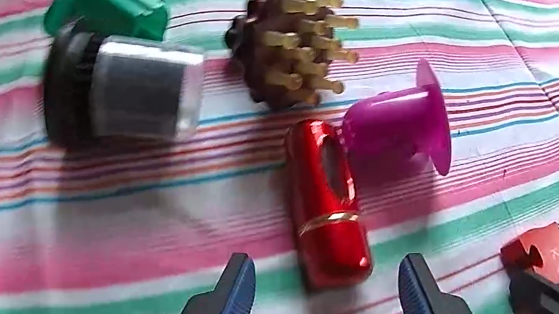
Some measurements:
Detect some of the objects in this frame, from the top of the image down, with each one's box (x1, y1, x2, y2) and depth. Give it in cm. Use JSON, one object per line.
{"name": "purple plastic suction cup", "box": [340, 59, 452, 175], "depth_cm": 16.2}
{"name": "red glossy bottle", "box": [285, 120, 372, 289], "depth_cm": 13.6}

